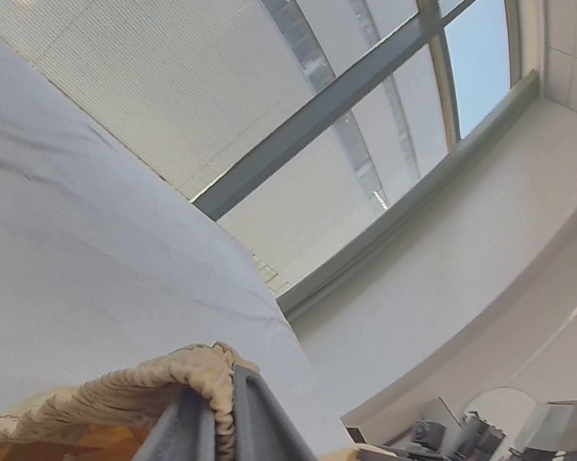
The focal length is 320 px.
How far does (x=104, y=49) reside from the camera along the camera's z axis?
3.024 ft

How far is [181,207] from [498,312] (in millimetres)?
2303

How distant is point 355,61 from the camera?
1.554m

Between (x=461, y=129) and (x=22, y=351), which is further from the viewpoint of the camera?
(x=461, y=129)

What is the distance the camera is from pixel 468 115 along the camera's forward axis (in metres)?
2.155

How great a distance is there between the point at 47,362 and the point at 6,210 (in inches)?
9.46

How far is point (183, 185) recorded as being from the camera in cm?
150.1

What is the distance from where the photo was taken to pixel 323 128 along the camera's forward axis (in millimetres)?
1525

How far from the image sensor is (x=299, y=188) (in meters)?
1.752

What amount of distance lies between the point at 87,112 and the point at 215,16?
2.108 ft

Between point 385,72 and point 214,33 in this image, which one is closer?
point 214,33

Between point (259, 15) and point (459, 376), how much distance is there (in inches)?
104.10

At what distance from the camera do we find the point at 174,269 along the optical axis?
30.80 inches

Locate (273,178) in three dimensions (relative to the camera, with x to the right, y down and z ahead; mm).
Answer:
(-75, -262, 1618)

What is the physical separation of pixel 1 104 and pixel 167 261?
0.545 m

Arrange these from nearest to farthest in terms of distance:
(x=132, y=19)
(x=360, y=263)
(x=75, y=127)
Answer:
(x=75, y=127) < (x=132, y=19) < (x=360, y=263)

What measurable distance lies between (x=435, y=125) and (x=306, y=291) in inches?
55.02

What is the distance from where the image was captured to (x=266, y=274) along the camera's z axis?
2092mm

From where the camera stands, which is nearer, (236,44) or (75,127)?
(75,127)

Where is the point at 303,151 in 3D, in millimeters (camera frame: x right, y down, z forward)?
(85, -400, 1607)

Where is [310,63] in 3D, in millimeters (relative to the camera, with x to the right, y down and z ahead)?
(128, -789, 1428)

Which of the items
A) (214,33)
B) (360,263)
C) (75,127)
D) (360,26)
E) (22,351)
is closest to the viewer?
(22,351)

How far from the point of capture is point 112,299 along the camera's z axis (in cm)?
47.8
